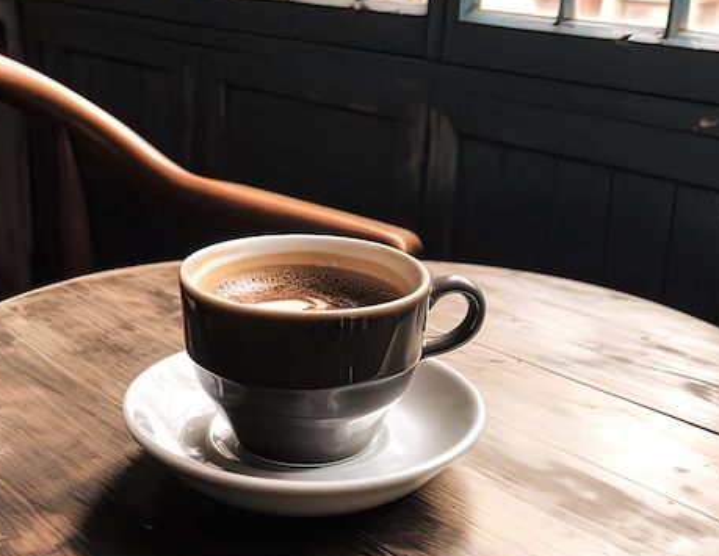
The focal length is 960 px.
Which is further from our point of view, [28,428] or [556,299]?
[556,299]

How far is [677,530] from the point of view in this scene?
1.73 ft

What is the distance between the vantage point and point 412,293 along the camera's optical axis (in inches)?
20.8

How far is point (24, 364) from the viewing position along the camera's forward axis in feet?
2.30

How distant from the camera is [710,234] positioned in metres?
1.09

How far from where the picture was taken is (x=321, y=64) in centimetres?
142

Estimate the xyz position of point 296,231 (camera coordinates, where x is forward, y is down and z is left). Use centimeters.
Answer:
(101, -5, 7)

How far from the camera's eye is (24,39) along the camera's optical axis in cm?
198

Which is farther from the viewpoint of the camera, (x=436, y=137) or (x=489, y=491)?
(x=436, y=137)

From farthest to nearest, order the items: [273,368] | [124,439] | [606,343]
[606,343] → [124,439] → [273,368]

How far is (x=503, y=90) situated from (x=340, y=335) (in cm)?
80

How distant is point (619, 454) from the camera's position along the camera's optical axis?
0.61 metres

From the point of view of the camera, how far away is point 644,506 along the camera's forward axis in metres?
0.55

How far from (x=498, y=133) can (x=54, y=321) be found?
663 mm

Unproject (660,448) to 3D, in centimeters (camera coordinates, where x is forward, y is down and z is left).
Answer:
(62, 11, -19)

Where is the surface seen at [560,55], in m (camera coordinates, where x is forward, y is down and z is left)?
(1.14, -0.27, -0.24)

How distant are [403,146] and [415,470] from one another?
2.95 ft

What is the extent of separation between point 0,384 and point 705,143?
77 cm

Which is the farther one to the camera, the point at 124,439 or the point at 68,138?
the point at 68,138

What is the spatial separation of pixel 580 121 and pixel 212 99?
2.35 feet

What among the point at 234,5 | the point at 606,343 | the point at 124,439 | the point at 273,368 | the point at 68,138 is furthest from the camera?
the point at 234,5

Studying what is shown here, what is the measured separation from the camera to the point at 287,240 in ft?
1.95

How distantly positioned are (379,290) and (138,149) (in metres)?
0.69
